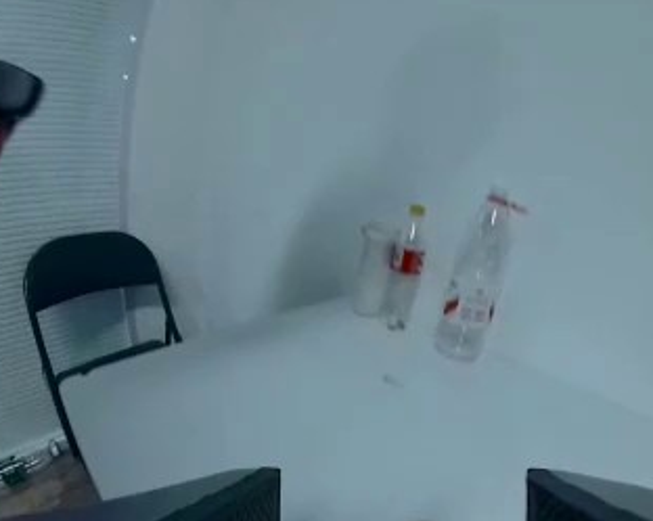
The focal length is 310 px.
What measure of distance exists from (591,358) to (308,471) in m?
0.518

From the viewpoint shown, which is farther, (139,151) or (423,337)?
(139,151)

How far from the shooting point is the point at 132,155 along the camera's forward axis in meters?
1.078

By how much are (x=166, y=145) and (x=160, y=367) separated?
0.959 metres

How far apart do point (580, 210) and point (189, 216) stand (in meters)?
1.157

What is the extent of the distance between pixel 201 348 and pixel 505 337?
1.822ft

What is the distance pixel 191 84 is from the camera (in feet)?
3.527

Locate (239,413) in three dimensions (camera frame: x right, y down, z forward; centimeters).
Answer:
(-11.9, 19.1, 38.2)

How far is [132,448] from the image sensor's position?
0.314 metres

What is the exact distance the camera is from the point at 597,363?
0.411 m

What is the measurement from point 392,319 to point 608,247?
0.437 metres

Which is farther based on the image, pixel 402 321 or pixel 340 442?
pixel 402 321

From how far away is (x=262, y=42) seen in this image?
92.5 cm

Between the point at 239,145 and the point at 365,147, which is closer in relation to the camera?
the point at 365,147

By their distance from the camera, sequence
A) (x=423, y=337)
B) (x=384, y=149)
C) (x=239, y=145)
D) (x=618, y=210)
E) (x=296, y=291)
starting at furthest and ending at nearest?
(x=239, y=145) → (x=296, y=291) → (x=384, y=149) → (x=423, y=337) → (x=618, y=210)

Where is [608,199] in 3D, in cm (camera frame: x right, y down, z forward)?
(45.7, -12.4, 40.0)

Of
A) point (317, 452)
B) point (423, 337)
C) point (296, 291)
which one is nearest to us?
point (317, 452)

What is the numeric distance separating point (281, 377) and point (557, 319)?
49.3 centimetres

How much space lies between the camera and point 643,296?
0.358m

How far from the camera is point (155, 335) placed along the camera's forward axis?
1.161 meters

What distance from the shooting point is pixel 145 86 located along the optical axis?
40.88 inches

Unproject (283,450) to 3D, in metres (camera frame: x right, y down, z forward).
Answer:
(-0.057, 0.213, 0.325)

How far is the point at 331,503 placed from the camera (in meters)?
0.259
